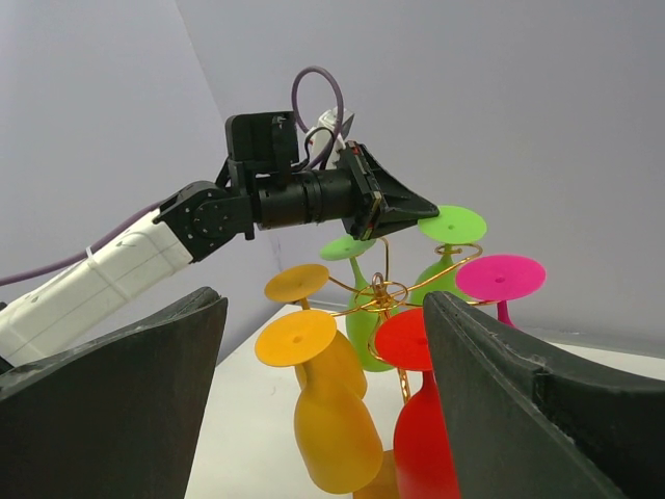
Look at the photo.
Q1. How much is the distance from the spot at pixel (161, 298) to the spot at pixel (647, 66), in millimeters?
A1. about 920 mm

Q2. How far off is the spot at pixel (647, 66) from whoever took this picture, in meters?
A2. about 0.502 m

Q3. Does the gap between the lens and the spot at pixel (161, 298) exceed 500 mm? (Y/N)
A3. Y

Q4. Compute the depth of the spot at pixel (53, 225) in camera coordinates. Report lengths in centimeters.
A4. about 71.9 cm

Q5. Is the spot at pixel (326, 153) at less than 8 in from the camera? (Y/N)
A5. N

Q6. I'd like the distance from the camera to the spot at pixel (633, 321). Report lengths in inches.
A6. about 26.2 in

